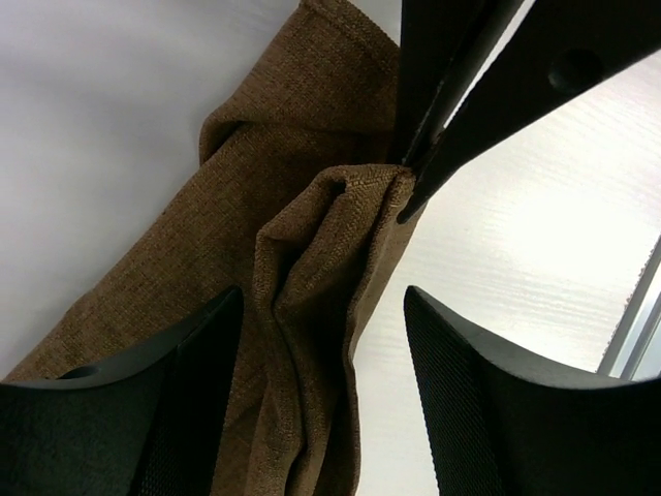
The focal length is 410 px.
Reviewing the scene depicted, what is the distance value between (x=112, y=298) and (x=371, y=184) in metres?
0.108

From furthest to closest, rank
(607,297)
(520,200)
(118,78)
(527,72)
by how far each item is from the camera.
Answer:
(607,297) > (520,200) > (118,78) > (527,72)

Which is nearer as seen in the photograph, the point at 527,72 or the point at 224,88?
the point at 527,72

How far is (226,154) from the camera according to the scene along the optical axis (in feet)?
0.485

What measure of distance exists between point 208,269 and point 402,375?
0.115 meters

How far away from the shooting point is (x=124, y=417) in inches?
2.56

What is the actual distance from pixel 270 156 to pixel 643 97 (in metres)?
0.190

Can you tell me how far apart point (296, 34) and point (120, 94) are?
70mm

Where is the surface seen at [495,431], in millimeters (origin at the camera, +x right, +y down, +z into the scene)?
(30, 33, 74)

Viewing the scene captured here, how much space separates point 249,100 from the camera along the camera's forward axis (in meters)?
0.140

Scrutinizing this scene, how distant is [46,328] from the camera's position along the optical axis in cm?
16.3

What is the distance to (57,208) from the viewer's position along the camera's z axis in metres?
0.154

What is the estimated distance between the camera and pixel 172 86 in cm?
15.2

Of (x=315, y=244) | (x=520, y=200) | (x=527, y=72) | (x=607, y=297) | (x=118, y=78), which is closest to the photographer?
(x=527, y=72)

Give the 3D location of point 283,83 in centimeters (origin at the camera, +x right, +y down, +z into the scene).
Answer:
(-1.6, -5.7, 13.8)

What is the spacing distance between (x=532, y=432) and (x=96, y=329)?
150 millimetres

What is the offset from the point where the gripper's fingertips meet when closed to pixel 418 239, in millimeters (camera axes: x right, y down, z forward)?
(44, -23, 42)

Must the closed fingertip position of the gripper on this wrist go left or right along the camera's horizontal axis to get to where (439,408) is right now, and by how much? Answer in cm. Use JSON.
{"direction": "right", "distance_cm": 3.3}

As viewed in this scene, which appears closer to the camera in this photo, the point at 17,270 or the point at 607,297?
the point at 17,270

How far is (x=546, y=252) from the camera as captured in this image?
8.26 inches

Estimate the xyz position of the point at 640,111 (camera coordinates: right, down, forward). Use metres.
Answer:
(0.155, -0.070, 0.201)

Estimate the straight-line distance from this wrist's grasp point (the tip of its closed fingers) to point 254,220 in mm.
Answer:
40

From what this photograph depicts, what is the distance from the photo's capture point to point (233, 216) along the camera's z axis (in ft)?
0.498

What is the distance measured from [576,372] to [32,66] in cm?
18.8

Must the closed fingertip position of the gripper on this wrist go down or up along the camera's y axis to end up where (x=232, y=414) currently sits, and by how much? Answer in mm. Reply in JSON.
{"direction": "down", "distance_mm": 51}

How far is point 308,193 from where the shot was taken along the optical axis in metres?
0.112

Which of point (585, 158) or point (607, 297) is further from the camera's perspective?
point (607, 297)
